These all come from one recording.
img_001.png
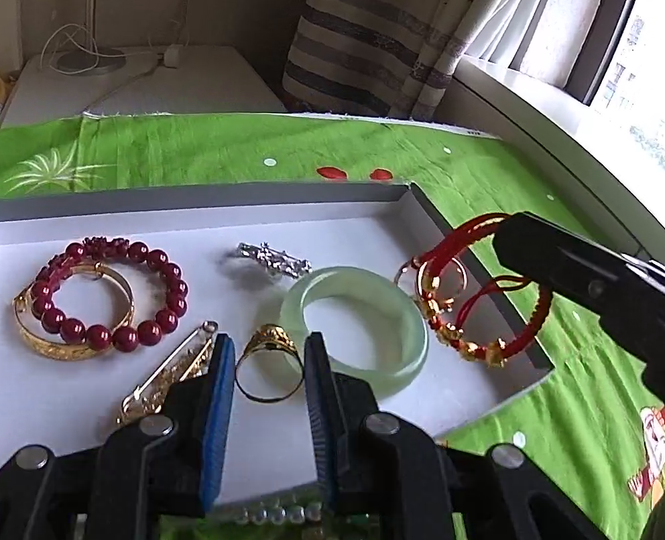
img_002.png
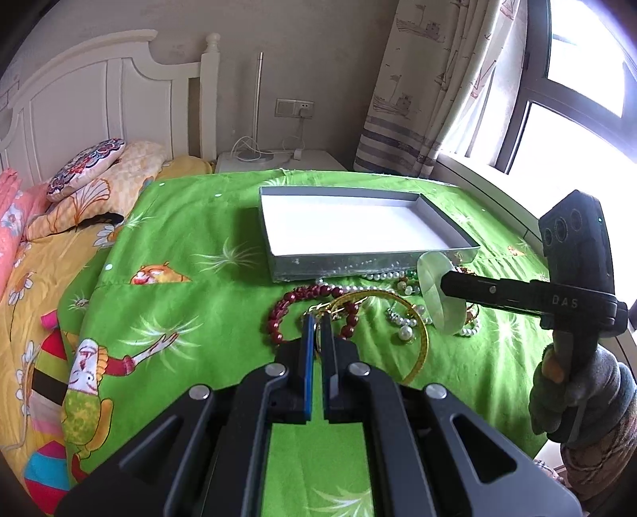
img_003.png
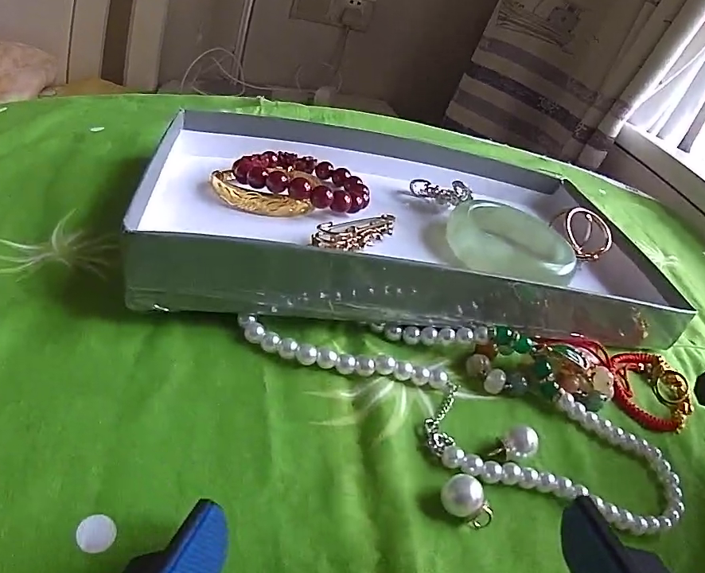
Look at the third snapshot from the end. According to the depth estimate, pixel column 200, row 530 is 13.4 cm from the camera.
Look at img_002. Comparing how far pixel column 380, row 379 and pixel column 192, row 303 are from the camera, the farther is pixel column 192, row 303.
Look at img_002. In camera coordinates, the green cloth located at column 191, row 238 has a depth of 28.2 cm.
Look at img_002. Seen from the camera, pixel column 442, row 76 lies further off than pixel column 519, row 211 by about 12.3 cm.
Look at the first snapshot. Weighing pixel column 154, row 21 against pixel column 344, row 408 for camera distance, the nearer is pixel column 344, row 408.
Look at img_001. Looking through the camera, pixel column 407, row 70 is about 68.6 cm away.
